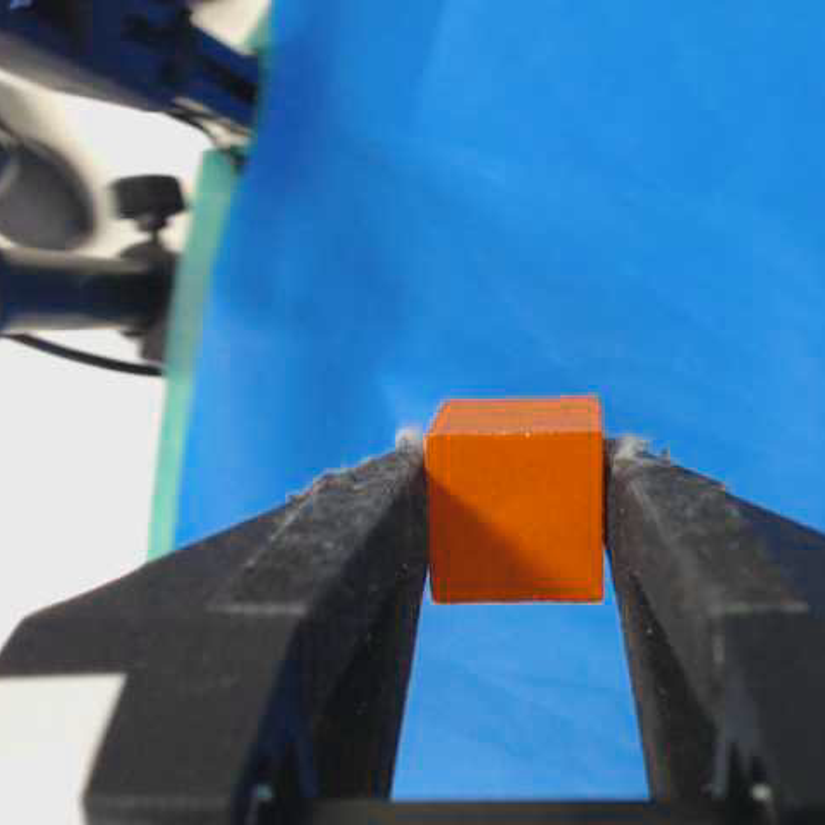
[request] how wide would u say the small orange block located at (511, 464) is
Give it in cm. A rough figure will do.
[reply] 2 cm
